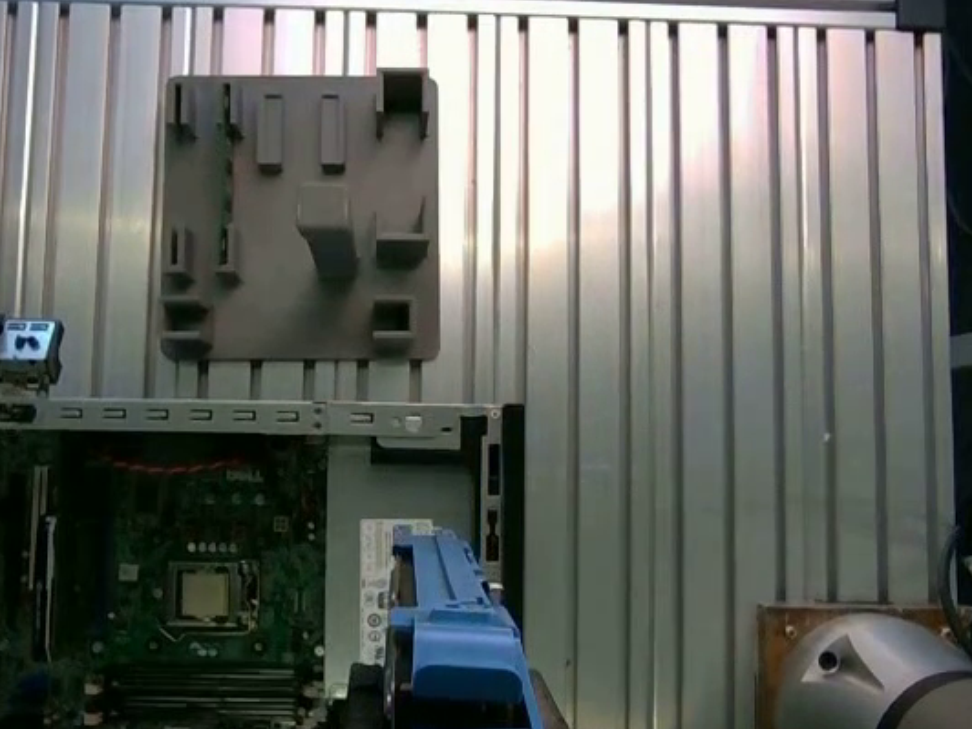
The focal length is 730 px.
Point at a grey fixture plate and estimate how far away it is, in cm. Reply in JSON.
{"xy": [335, 192], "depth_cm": 40.3}
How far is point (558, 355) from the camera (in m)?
0.55
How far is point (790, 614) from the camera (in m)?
0.53
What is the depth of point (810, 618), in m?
0.53
